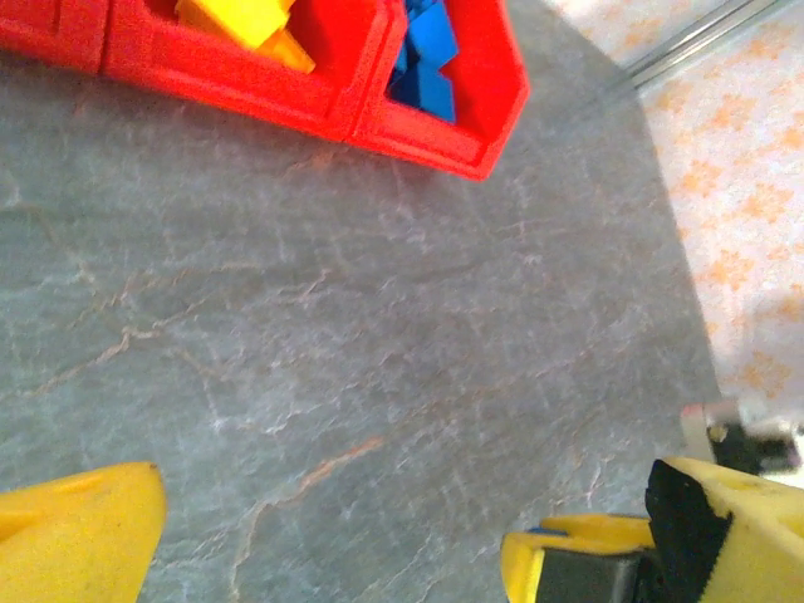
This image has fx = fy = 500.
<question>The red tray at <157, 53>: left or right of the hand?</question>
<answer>left</answer>
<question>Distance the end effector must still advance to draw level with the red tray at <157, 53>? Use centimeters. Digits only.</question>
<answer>16.1</answer>
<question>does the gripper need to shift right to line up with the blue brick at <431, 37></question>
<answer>Yes.</answer>
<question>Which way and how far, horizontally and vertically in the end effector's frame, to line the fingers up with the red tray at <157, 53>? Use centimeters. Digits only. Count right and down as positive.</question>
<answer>-10.4, -7.7</answer>
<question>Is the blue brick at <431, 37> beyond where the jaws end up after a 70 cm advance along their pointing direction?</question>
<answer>No.</answer>
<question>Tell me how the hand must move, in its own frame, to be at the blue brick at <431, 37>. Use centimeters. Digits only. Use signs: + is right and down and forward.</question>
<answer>1.8, -8.9, 31.4</answer>
